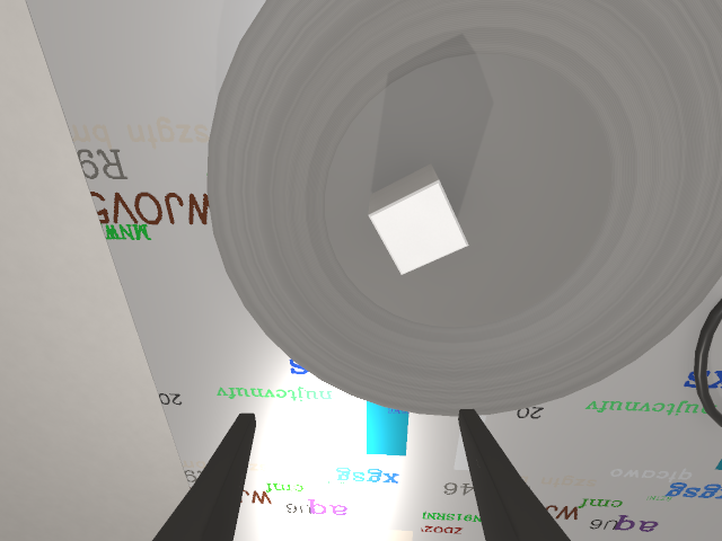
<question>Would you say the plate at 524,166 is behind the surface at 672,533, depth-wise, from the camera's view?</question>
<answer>No.</answer>
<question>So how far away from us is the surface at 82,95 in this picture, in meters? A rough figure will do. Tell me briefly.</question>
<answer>The surface at 82,95 sits about 0.19 meters away.</answer>
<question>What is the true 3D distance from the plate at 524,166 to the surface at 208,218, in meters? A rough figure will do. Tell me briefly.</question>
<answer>approx 0.17 meters</answer>
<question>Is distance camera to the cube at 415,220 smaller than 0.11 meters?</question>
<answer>No.</answer>
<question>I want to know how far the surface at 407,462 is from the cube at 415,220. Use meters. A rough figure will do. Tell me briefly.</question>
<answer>About 0.22 meters.</answer>
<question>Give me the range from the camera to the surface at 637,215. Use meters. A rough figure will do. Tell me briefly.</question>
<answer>Roughly 0.19 meters from the viewpoint.</answer>
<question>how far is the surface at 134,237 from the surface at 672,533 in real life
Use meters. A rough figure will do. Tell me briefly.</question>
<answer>~0.47 meters</answer>
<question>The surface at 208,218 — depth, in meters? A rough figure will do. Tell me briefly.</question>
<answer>Somewhere near 0.22 meters.</answer>
